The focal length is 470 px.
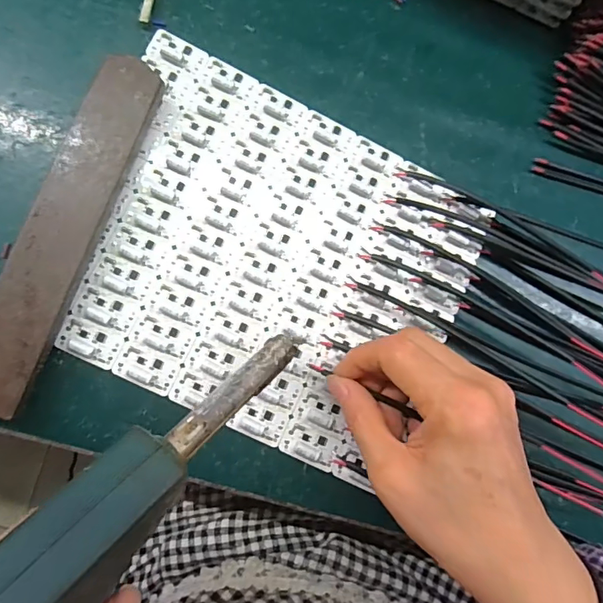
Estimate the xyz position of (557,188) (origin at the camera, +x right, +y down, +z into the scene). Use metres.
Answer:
(0.173, -0.078, 0.333)

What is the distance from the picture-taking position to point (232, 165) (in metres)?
0.285

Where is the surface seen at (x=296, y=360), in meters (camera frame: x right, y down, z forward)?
(-0.004, 0.035, 0.285)

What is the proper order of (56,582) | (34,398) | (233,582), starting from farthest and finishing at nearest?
(233,582) > (34,398) > (56,582)

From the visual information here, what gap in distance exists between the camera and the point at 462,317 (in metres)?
0.310

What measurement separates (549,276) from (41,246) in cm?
31.2

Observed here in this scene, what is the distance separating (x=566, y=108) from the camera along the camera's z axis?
33.0cm

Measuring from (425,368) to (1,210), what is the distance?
0.801 feet

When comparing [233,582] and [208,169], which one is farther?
[233,582]

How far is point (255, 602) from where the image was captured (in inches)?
11.77

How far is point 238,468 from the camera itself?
0.900 ft

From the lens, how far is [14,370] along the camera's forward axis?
23.3cm

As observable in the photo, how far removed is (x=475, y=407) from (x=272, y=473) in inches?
5.04

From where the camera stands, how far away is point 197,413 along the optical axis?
0.195m

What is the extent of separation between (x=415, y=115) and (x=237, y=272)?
0.523 ft

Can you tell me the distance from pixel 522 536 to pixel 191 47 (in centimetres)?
31.1

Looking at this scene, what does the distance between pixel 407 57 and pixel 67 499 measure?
0.317 metres

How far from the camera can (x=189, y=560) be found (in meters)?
0.332

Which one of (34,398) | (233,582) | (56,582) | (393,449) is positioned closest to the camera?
(56,582)

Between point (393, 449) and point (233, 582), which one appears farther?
point (233, 582)

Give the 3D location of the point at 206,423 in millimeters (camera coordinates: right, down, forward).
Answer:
(-40, 49, 195)

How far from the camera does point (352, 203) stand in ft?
0.981

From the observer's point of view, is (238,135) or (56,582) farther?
(238,135)
